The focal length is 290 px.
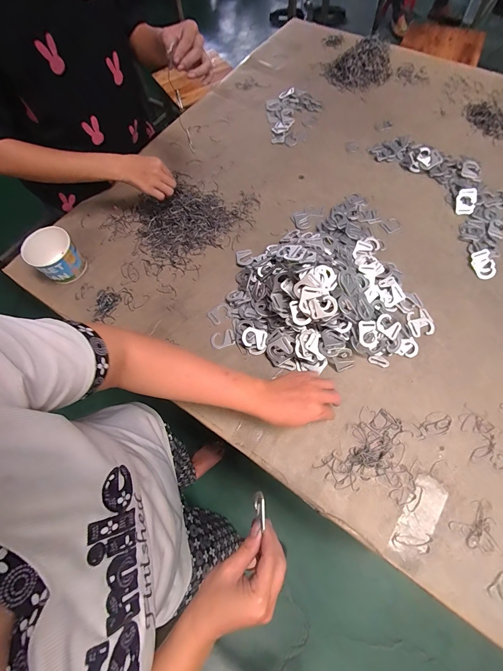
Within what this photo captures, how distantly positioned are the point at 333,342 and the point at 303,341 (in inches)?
2.01

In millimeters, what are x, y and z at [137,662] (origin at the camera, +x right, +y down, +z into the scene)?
(-91, 263, 236)

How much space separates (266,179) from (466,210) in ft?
1.483

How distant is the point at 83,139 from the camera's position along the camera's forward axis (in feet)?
2.135

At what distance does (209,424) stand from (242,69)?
1024 millimetres

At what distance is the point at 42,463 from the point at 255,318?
39.0 centimetres

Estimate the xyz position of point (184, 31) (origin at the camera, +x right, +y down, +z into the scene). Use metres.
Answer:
(-0.112, -0.510, 0.495)

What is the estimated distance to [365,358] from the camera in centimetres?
52.7

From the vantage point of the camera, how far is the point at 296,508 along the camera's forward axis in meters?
1.095

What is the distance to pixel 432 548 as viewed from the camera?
0.417 meters

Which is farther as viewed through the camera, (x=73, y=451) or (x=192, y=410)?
(x=192, y=410)

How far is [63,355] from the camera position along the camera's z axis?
26.9 cm

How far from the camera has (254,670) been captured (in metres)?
0.952

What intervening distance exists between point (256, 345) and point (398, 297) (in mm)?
288

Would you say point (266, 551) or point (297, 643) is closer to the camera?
point (266, 551)

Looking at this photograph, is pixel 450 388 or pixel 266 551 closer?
pixel 266 551

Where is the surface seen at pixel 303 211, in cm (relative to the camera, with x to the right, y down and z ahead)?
(11.8, -27.8, 66.3)

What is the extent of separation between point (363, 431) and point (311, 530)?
801 mm

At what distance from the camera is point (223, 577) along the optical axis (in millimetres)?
313

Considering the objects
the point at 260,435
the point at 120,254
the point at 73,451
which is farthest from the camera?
the point at 120,254

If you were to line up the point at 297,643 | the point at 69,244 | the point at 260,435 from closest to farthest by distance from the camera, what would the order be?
the point at 260,435, the point at 69,244, the point at 297,643

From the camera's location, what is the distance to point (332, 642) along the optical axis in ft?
3.138

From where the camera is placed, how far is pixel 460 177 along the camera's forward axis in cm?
67.8
